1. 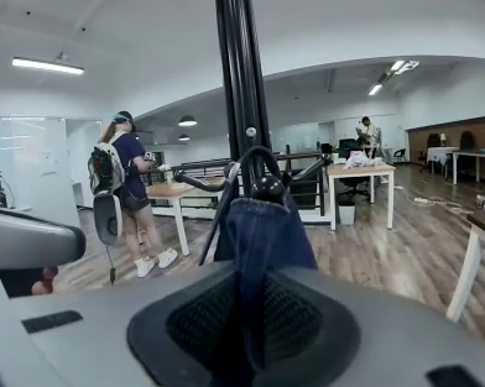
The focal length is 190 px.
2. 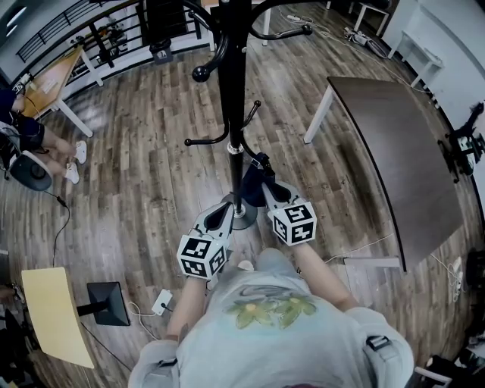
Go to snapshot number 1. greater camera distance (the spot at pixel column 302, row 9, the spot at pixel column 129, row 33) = the spot at pixel column 129, row 33
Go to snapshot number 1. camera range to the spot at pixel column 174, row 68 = 260 cm
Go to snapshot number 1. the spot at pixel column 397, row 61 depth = 163 cm
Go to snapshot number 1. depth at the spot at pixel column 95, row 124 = 345 cm
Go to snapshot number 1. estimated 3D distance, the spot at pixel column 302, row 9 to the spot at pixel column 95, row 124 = 465 cm
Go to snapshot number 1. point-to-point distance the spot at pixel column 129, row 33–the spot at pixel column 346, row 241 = 455 cm
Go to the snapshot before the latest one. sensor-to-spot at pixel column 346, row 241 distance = 185 cm
